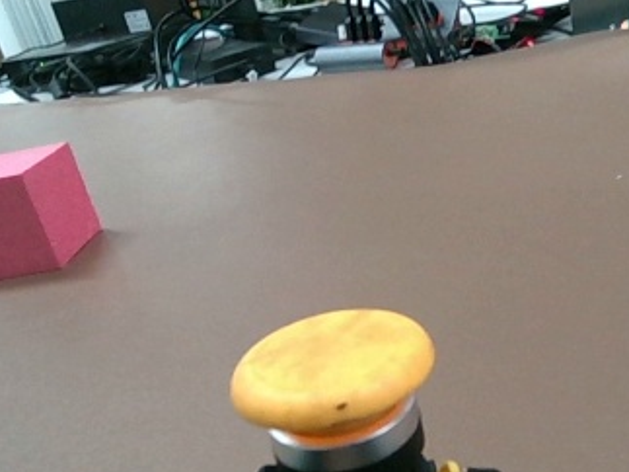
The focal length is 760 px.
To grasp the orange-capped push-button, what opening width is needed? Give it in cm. 3.6
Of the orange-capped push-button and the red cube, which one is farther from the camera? red cube
